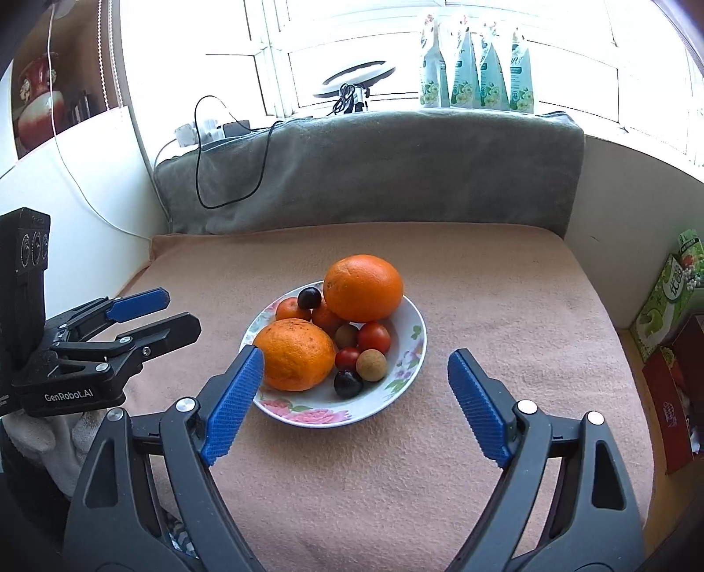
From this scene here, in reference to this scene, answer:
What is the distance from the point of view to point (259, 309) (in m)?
0.343

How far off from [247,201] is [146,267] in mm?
322

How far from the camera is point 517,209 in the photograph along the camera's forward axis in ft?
1.187

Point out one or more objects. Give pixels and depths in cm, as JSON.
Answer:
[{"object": "white floral plate", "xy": [409, 352], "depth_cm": 22.6}, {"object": "longan", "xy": [371, 365], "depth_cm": 21.9}]

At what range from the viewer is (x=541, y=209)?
1.135 ft

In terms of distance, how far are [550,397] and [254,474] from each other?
0.867 feet

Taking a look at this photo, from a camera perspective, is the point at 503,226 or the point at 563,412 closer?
the point at 563,412

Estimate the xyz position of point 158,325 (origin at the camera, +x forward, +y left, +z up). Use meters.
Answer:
(0.121, 0.109, -0.027)

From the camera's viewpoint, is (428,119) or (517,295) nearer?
(517,295)

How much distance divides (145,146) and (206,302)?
0.443 meters

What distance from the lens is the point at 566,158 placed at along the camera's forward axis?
278mm

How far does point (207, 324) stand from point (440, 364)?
302 millimetres

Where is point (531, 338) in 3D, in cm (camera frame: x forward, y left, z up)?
(23.2, -18.4, -6.3)

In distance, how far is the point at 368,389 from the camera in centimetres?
21.6

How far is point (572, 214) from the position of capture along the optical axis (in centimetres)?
33.4

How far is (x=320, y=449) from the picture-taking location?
0.188 meters

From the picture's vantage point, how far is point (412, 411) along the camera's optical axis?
0.667ft

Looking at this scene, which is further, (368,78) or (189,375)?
(368,78)
